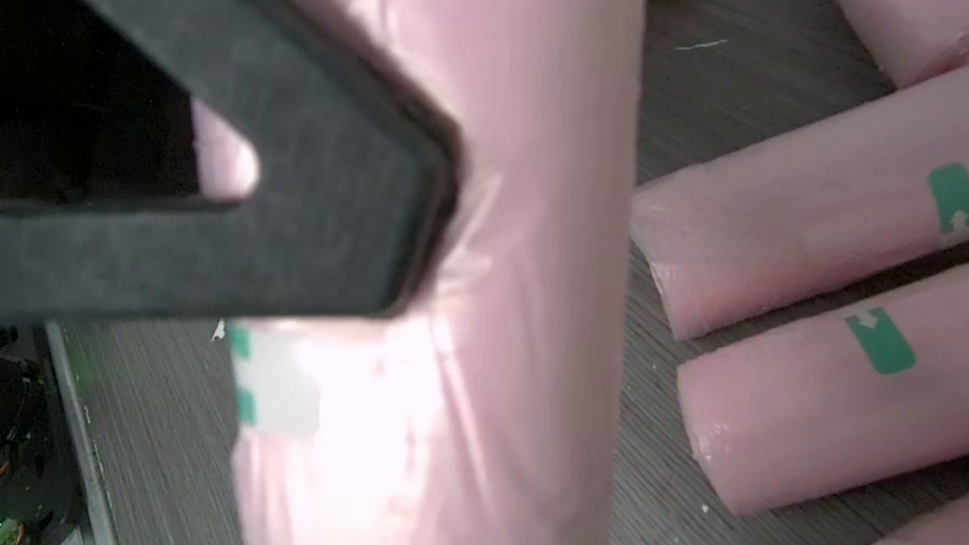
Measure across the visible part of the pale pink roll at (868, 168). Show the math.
True span ≈ 4.8 cm
Edge pixels: (848, 112), (903, 262)
Apparent span = √((903 - 848)² + (262 - 112)²) = 160 px
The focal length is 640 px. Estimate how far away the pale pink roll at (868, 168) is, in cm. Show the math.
Depth = focal length × true span / apparent span = 640 × 4.8 / 160 = 19.2 cm
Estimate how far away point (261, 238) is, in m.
0.05
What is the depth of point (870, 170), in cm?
19.8
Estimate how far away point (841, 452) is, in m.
0.18
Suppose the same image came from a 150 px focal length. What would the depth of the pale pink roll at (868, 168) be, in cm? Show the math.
Depth = focal length × true span / apparent span = 150 × 4.8 / 160 = 4.5 cm
